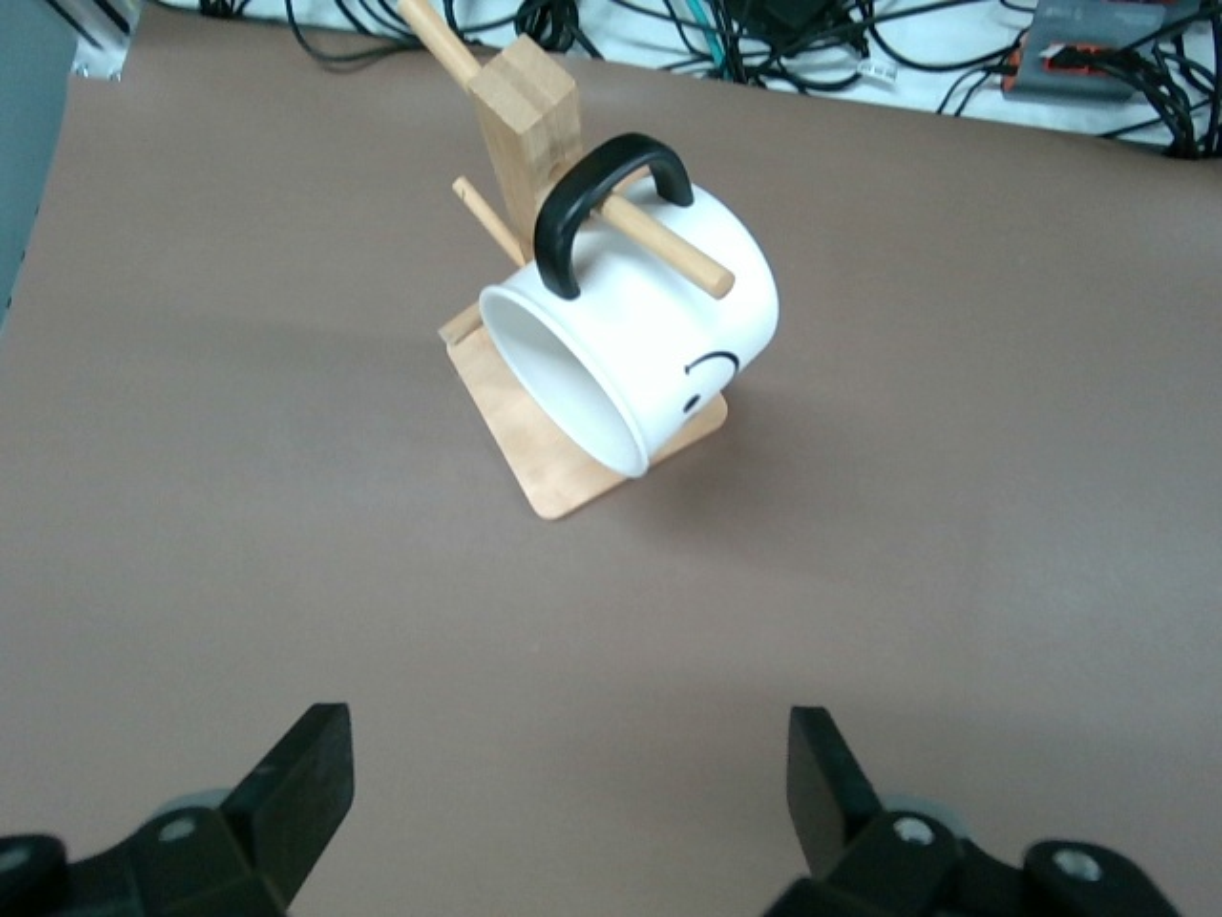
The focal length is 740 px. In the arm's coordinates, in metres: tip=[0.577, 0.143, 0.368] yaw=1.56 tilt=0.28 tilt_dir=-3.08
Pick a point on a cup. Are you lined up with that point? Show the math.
Cup: at (621, 362)
Spot straight below the gripper: (617, 652)
Offset right in the image ≈ 0.012 m
Offset up in the image ≈ 0.116 m
Image right, in the arm's axes = (cos(yaw), sin(yaw)) = (cos(1.56), sin(1.56)) = (0.011, 1.000)
Image up, in the arm's axes = (-sin(yaw), cos(yaw)) = (-1.000, 0.011)
Move = offset right · image right + offset up · image up = 0.012 · (0.011, 1.000) + 0.116 · (-1.000, 0.011) = (-0.116, 0.013) m
Goal = tip + move = (0.577, 0.143) + (-0.116, 0.013) = (0.461, 0.156) m
Distance to move = √((-0.116)² + 0.013²) = 0.117 m
Lined up (within 0.02 m)? 0.117 ≥ 0.02, so no
